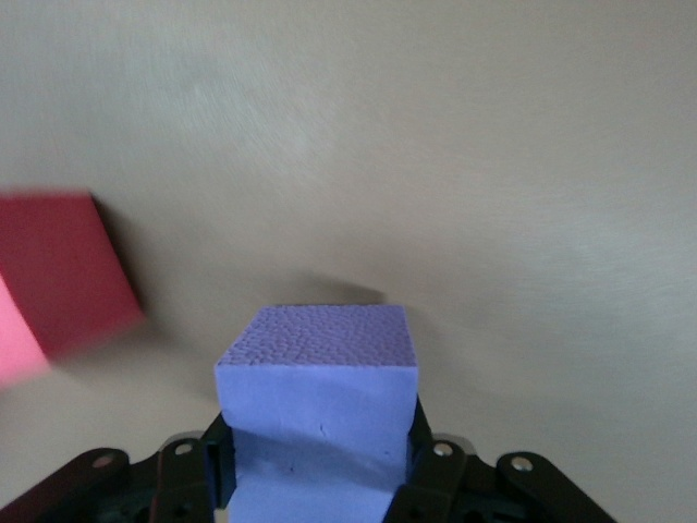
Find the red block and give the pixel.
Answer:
(61, 272)
